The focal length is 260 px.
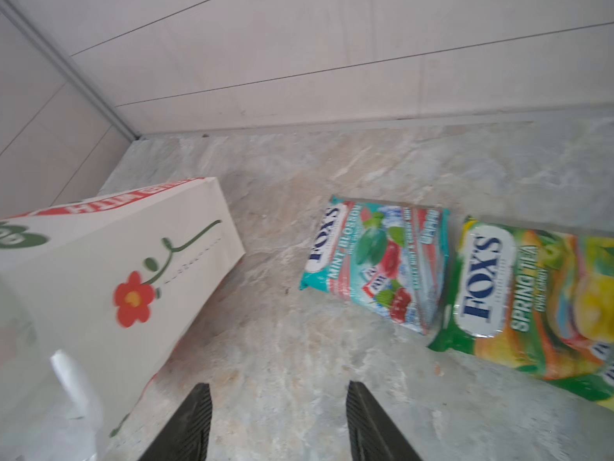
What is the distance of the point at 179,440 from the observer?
59 mm

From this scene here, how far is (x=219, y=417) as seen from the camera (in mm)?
282

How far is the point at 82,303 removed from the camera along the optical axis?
6.05 inches

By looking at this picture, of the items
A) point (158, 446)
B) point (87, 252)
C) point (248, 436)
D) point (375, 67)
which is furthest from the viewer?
point (375, 67)

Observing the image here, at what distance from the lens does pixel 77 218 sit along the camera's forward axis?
0.17m

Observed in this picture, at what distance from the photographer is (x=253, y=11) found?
0.39 meters

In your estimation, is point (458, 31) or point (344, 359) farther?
point (458, 31)

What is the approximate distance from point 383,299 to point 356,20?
327 millimetres

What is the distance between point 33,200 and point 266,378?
687mm

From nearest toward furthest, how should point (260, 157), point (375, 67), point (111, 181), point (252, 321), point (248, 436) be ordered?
point (248, 436) → point (252, 321) → point (375, 67) → point (260, 157) → point (111, 181)

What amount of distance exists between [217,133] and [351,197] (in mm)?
358

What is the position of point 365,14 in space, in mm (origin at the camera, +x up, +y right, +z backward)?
(248, 70, -353)

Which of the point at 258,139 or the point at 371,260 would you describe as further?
the point at 258,139

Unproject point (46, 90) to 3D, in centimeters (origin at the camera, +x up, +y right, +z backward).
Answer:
(30.0, -59.3, -55.3)

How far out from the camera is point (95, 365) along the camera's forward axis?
0.15 m

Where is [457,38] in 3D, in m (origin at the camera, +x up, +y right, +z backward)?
(0.210, 0.173, -0.347)

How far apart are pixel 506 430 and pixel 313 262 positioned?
213 millimetres

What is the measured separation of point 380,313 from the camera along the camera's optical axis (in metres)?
0.28

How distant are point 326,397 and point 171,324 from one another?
17.1 centimetres

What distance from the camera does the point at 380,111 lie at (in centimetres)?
45.2

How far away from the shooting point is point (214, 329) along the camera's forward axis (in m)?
0.34

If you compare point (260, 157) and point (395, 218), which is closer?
point (395, 218)

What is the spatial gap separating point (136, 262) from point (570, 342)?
34.5 centimetres
